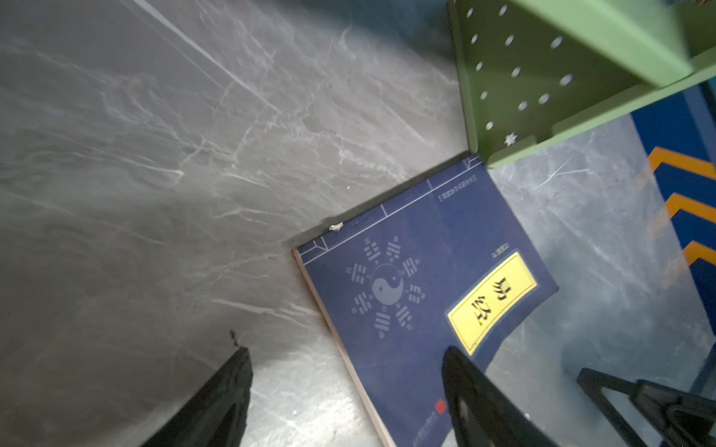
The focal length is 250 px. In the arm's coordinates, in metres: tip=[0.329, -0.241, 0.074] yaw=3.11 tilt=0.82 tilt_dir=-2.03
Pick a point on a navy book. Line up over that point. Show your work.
Navy book: at (429, 275)
Where the gripper would land: (303, 337)
Error right in the picture ≈ 0.088 m
Error up in the picture ≈ 0.035 m
Picture right, in the arm's axes = (cos(yaw), sin(yaw)) = (cos(3.11), sin(3.11)) = (-1.000, 0.032)
Picture up, in the arm's axes = (-sin(yaw), cos(yaw)) = (-0.032, -1.000)
Move = error right × picture right + error up × picture up = 0.088 × (-1.000, 0.032) + 0.035 × (-0.032, -1.000) = (-0.089, -0.032) m
New position = tip + move = (0.329, -0.241) + (-0.089, -0.032) = (0.240, -0.273) m
Distance to move = √((-0.089)² + (-0.032)²) = 0.095 m
Lined up before the move (within 0.02 m)? 0.095 ≥ 0.02, so no
